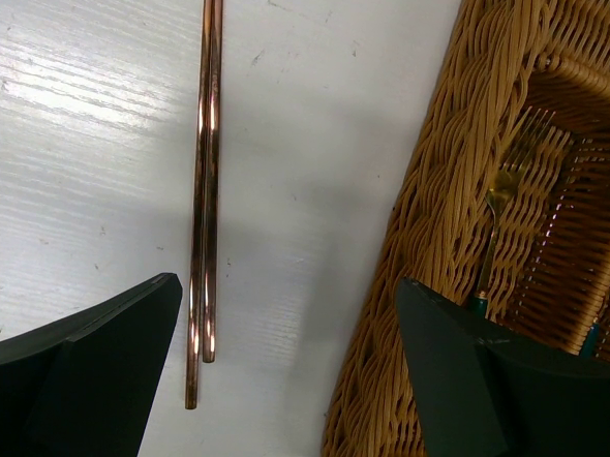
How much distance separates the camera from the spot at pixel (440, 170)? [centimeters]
20.3 centimeters.
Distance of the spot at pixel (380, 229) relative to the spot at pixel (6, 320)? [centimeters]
Just about 19.6 centimeters.
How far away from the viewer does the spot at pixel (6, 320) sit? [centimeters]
I'd say 19.0 centimeters.
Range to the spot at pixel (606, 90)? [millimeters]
179 millimeters from the camera.
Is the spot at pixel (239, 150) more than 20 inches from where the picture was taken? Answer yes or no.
No
